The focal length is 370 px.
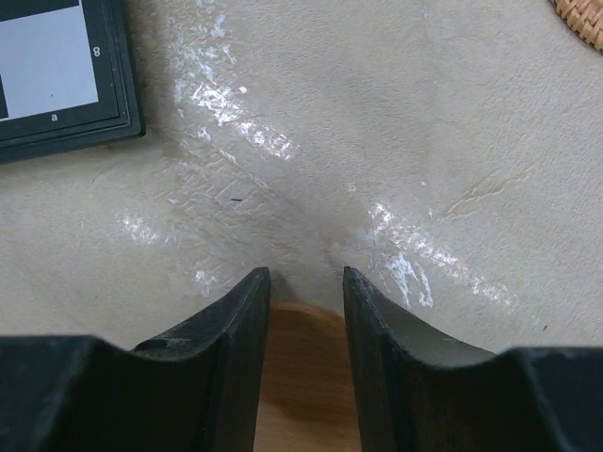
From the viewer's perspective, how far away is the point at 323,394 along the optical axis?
156 mm

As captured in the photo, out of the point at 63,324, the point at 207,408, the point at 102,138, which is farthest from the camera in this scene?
the point at 63,324

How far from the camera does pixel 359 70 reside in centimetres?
14.9

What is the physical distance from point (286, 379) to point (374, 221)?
0.249 ft

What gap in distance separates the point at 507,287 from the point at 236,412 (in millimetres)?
118

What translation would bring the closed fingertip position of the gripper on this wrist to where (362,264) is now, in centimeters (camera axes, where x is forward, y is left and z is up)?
(0.2, -2.3, 0.5)

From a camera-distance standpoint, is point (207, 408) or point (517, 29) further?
point (517, 29)

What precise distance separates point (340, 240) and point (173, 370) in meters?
0.111

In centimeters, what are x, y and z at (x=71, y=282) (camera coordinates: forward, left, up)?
(16.0, 10.4, -2.2)

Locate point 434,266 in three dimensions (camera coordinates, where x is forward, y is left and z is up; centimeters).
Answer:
(15.0, -5.1, -1.4)

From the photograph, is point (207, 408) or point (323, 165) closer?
point (207, 408)

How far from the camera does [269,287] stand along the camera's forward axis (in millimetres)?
149

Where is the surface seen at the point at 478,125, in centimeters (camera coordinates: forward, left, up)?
(14.7, -6.7, 4.2)

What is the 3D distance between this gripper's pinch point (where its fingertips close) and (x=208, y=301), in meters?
0.043

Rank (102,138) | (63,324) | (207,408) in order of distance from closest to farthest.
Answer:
(207,408), (102,138), (63,324)

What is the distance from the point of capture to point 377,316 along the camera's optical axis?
0.092m

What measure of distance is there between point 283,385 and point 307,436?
0.081 ft

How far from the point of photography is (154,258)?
157 millimetres

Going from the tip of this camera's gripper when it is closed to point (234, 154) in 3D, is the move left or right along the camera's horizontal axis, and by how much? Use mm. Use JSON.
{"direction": "left", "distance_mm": 30}

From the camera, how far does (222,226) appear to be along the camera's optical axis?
0.509 ft

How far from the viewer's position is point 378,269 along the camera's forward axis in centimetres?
15.1

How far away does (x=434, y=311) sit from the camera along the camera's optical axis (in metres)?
0.151

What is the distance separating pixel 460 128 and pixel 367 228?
0.054 metres

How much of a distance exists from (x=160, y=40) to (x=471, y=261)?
0.157 m

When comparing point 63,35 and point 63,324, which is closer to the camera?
point 63,35

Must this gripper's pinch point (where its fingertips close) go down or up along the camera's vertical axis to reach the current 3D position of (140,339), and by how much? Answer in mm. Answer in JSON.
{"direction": "down", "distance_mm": 29}

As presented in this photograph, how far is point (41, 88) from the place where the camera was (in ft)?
0.447
